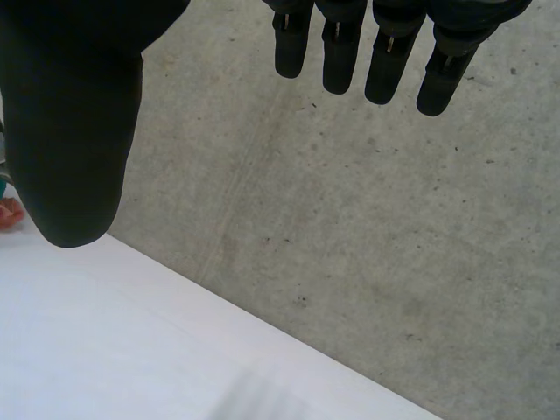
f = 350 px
Q: Which of the two, the spot at pixel <545, 252> or the spot at pixel <217, 297>, is further from the camera? Tell me briefly.
A: The spot at pixel <217, 297> is farther.
Q: Which of the two, the spot at pixel <220, 290> or the spot at pixel <440, 336>, is further from the camera? Tell me briefly.
A: The spot at pixel <220, 290> is farther.
Q: Say the depth of the spot at pixel <227, 293>. Tell me briefly.
A: Somewhere near 28.0 in.
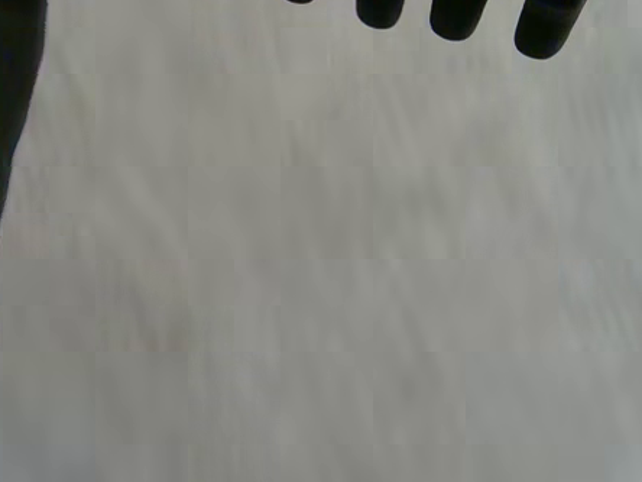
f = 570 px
Q: Which of the two, the spot at pixel <519, 372> or the spot at pixel <139, 379>, is further from the camera? Tell me briefly.
A: The spot at pixel <519, 372> is farther.
Q: Say the depth of the spot at pixel <511, 13>. Tell me briefly.
A: Somewhere near 24.6 in.
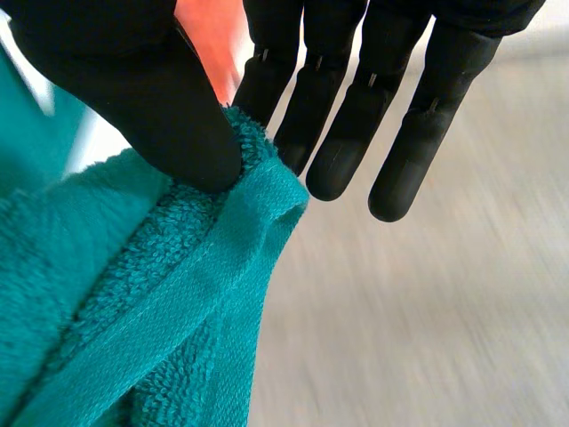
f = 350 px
Q: Which of the two, the spot at pixel <385, 283> or the spot at pixel <515, 132>, is further from the camera? Tell me briefly.
A: The spot at pixel <515, 132> is farther.
Q: Say the depth of the spot at pixel <440, 200>. Tell me briefly.
A: Somewhere near 25.8 in.
